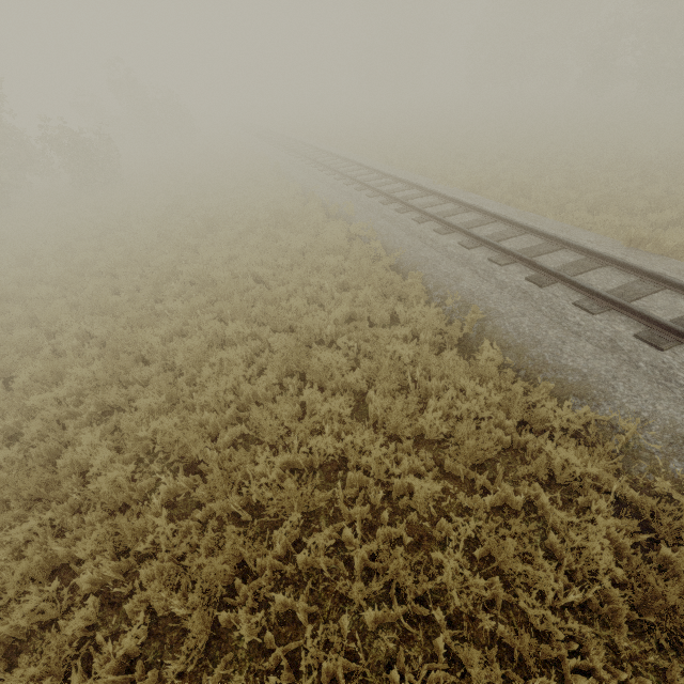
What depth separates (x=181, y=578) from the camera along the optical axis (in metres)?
4.11

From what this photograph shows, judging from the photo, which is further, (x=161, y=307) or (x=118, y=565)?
(x=161, y=307)

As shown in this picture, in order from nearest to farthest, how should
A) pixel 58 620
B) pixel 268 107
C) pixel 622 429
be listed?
pixel 58 620
pixel 622 429
pixel 268 107

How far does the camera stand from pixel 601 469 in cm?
423

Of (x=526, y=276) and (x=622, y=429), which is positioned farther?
(x=526, y=276)

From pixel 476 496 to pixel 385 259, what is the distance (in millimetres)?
6573

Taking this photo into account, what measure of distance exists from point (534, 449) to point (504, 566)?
1702 mm

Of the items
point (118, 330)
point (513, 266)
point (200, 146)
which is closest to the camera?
point (118, 330)

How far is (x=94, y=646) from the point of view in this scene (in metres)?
3.77

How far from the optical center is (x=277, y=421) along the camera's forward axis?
18.4ft

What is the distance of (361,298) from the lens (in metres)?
8.30

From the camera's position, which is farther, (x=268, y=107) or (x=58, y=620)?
(x=268, y=107)

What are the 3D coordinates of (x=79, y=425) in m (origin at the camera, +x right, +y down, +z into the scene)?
(-4.63, 1.48, 6.04)

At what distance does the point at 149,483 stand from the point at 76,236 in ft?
45.3

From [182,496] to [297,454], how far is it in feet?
5.82

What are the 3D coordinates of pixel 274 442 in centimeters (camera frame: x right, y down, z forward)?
(-113, 168, 568)

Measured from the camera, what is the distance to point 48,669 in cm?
334

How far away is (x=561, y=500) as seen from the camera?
4.57 m

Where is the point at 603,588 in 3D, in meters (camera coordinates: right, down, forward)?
(2.69, 2.54, 3.52)

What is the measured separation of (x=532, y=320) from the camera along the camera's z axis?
270 inches

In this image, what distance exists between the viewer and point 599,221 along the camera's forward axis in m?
10.4
